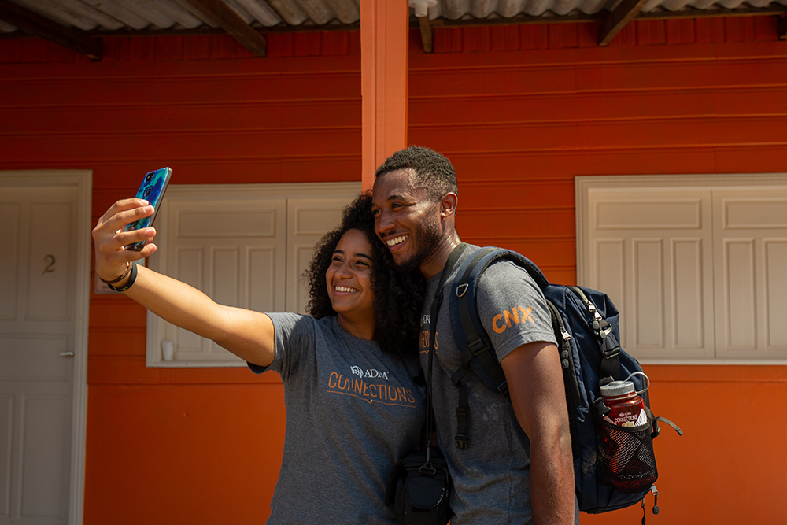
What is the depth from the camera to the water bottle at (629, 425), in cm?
156.1
